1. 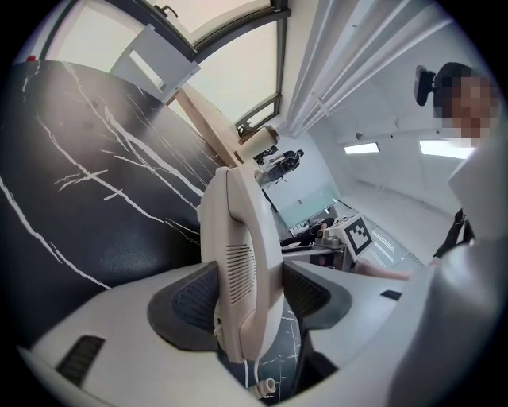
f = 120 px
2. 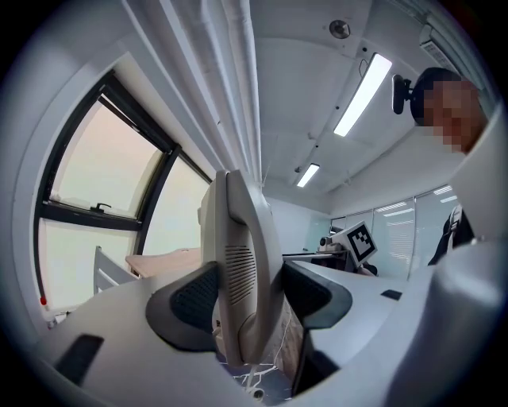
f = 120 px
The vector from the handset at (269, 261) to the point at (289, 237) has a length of 4209 millimeters.
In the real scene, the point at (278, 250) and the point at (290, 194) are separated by 4441 millimeters, point to point.
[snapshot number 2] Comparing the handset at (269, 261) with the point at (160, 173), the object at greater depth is the point at (160, 173).
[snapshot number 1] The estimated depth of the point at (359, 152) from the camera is 2086 millimeters.
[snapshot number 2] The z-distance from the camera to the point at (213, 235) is 103 millimeters.
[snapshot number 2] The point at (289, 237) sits 3940 millimeters from the camera.
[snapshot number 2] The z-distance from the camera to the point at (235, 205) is 104 millimeters.
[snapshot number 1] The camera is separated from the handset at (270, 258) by 91 millimeters.
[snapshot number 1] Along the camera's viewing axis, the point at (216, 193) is 107 millimeters out.
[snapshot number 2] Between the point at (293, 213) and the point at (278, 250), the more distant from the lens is the point at (293, 213).
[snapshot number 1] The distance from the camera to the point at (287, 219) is 4313 millimeters.
